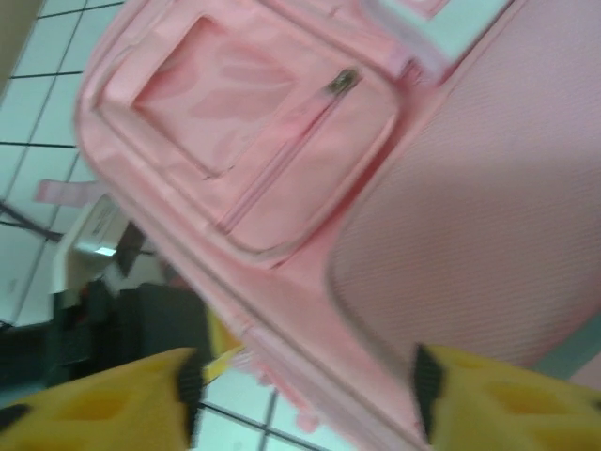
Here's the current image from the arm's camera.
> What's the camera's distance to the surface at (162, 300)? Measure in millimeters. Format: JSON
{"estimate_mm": 194}
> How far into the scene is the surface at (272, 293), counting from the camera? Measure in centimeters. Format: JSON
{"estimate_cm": 16.1}
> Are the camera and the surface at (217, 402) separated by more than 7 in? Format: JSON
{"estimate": true}
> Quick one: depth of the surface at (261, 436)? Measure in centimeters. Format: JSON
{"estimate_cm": 24.9}
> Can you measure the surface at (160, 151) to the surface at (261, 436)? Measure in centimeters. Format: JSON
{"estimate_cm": 19.5}
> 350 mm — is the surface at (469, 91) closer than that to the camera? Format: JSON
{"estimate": true}
